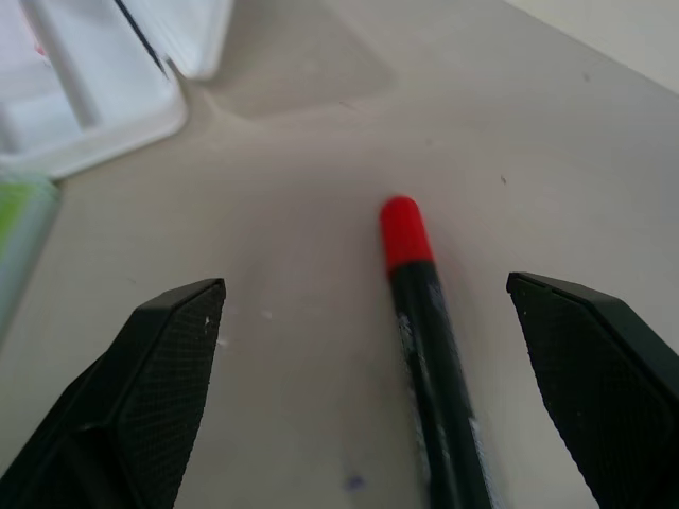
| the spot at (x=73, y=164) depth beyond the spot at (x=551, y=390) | 4 inches |
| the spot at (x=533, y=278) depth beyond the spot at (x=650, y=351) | 1 inch |
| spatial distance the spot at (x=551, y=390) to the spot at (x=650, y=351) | 1 inch |
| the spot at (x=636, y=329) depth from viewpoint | 3 inches |
